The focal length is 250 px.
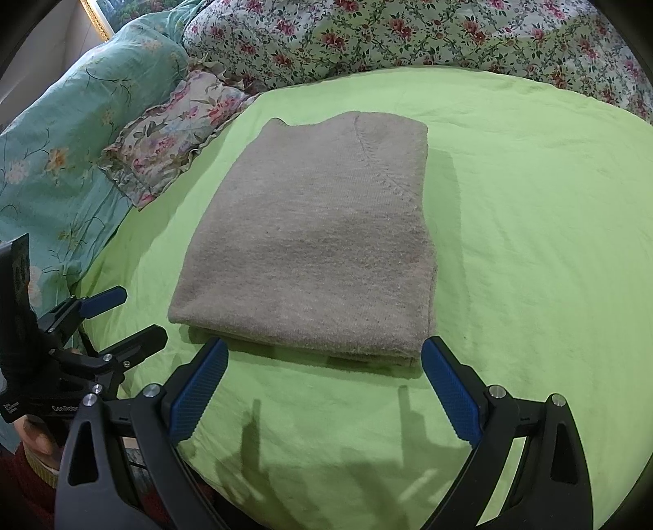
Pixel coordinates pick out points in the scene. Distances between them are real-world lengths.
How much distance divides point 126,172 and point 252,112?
355 mm

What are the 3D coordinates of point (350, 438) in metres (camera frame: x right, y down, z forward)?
(0.017, 0.112, 0.143)

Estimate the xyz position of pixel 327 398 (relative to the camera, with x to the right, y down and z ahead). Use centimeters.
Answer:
(0.2, 9.0, 16.3)

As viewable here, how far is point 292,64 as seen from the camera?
1.423 feet

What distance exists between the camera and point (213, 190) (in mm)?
386

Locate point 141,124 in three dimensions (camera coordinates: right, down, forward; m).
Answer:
(-0.462, -0.370, 0.426)

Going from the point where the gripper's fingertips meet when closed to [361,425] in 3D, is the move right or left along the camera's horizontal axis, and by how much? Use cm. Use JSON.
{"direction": "right", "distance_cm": 2.3}

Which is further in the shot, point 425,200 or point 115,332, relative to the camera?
point 115,332

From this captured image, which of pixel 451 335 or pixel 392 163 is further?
pixel 392 163

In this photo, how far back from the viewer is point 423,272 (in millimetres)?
153

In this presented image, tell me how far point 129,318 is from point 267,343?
0.263 m

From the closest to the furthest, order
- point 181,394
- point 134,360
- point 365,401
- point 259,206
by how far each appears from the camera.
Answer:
1. point 181,394
2. point 134,360
3. point 365,401
4. point 259,206

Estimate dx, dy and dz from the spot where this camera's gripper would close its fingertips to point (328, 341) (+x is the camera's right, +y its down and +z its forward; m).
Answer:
(0.001, 0.008, 0.027)

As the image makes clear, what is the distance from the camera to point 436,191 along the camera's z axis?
0.742 feet

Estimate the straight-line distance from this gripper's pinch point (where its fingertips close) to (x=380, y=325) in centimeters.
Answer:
3.7

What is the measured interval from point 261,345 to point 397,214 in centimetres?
15.1

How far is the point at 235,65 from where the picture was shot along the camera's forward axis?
47.2cm

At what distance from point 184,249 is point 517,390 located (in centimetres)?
40.7

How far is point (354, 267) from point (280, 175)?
4.65 inches

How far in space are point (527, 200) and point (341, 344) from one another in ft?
0.732

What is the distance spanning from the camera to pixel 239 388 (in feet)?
0.614

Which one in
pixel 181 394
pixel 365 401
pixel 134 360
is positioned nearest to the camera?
pixel 181 394

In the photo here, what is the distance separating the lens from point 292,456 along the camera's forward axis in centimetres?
14.5

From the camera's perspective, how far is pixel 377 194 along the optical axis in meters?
0.184

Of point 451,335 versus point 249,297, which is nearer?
point 451,335

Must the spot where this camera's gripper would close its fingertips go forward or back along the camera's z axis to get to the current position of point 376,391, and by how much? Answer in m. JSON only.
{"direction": "forward", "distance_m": 0.026}

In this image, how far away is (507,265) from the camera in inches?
6.54
